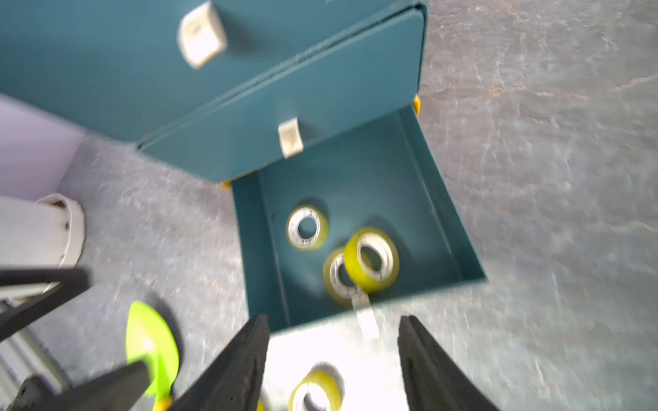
Query: What's the forward offset of the bottom drawer at (391, 178) from the fingertips along the tool axis? (in cm) Just the number.
Result: 16.6
Query: how far forward must the claw go to be level with the tilted roll at (353, 264)
(in cm) Just the number.
Result: 9.6
Query: Must the jaws be moved left so they line up with the bottom drawer at (391, 178)? Write 1 for yes and 0 for no.
Result: 0
Query: How far must I translate sideways so my jaws align with the tilted roll at (353, 264)? (in cm) Just the number. Use signs: + is right.
Result: 2.0
